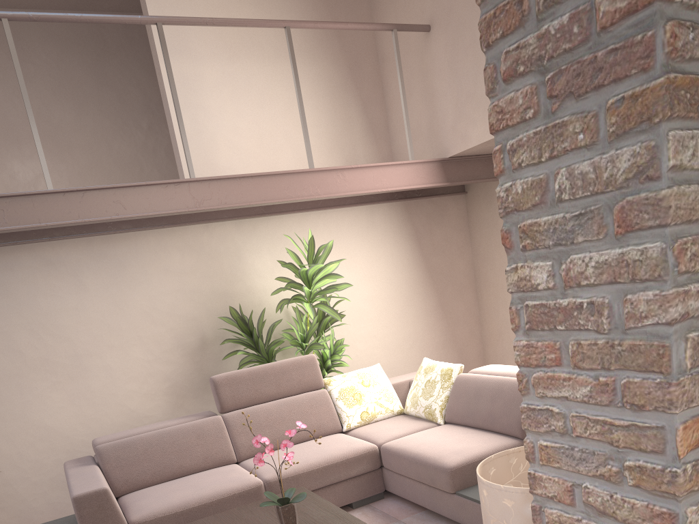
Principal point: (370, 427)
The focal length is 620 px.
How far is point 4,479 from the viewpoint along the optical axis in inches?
175

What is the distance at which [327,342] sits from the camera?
549 centimetres

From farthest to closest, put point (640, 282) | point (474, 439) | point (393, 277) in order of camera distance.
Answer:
point (393, 277), point (474, 439), point (640, 282)

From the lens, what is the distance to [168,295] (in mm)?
4808

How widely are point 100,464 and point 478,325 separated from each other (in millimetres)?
3895

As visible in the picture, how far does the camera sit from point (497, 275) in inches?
230

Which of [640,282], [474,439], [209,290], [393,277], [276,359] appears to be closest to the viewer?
[640,282]

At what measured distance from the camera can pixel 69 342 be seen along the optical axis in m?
4.53

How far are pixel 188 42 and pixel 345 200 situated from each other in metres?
1.65

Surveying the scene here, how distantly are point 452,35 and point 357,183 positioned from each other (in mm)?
1282

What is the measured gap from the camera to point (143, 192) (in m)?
3.98

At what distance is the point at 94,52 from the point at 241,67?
6.65 ft

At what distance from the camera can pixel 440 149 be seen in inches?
198

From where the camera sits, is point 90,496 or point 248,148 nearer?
point 90,496

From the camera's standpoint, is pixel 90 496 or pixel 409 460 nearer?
pixel 90 496

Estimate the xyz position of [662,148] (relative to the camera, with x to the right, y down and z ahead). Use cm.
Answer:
(45, -43, 95)

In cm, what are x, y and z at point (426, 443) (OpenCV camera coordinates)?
(34, 10, 374)

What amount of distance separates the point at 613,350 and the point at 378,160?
503cm

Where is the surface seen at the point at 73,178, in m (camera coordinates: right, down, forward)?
(-2.87, -2.41, 5.98)

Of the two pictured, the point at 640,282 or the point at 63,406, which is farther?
the point at 63,406

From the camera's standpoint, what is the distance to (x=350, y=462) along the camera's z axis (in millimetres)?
3888

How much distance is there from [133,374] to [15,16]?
231 cm

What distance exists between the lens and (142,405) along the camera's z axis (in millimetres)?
4828
